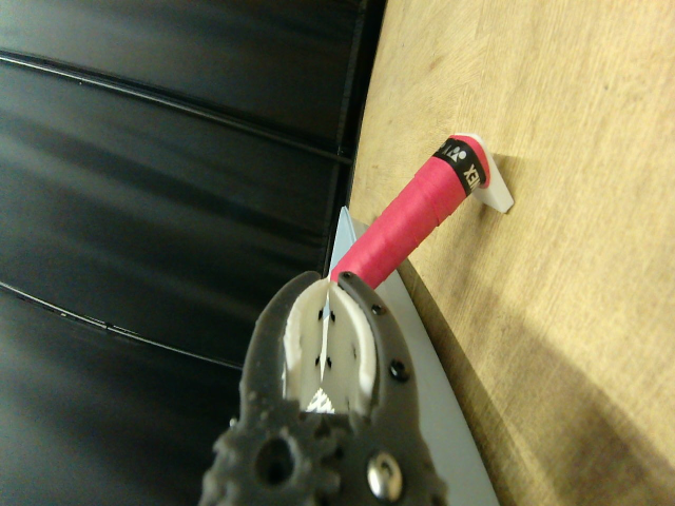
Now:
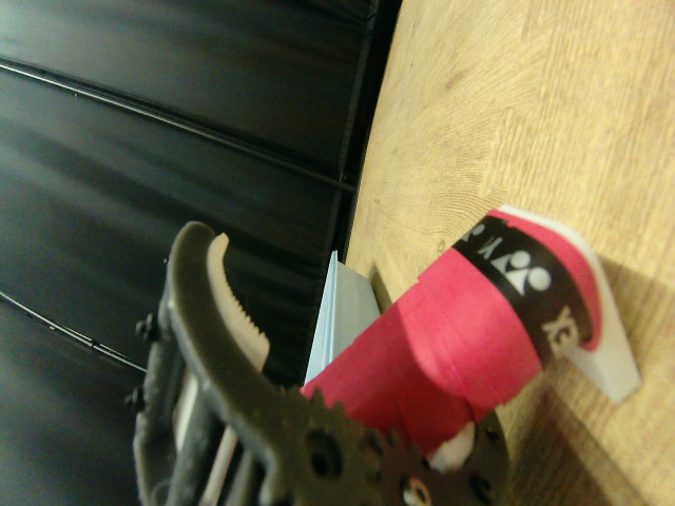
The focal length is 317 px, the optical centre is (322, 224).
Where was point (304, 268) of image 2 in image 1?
[307, 239]
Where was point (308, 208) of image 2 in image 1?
[309, 181]
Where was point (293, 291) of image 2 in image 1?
[298, 258]
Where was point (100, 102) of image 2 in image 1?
[105, 89]
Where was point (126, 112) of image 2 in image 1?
[134, 97]
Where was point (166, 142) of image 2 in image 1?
[174, 125]
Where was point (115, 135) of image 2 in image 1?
[125, 120]
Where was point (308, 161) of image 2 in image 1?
[307, 139]
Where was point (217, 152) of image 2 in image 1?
[223, 133]
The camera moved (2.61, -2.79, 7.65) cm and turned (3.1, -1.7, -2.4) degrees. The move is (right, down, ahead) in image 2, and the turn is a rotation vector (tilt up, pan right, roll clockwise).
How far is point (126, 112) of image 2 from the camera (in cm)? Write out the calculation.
Same point in image 1: (134, 97)
Lens distortion: small
With the camera's turn undone = (134, 97) rotated by (-3.1, 1.7, 2.4) degrees = (155, 111)
Shift in x = 155 - 126 = 29 px
Pixels from centre = 155 - 322 = -167 px
Depth = (focal length * move right - pixels from centre * move ahead) / shift = (317 * 2.61 - (-167) * 7.65) / 29 = (827.37 - (-1277.55)) / 29 = 2104.92 / 29 = 72.6 cm
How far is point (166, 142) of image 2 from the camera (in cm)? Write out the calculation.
Same point in image 1: (174, 125)
Lens distortion: small
With the camera's turn undone = (174, 125) rotated by (-3.1, 1.7, 2.4) degrees = (191, 139)
Shift in x = 191 - 166 = 25 px
Pixels from centre = 191 - 322 = -131 px
Depth = (focal length * move right - pixels from centre * move ahead) / shift = (317 * 2.61 - (-131) * 7.65) / 25 = (827.37 - (-1002.15)) / 25 = 1829.52 / 25 = 73.2 cm
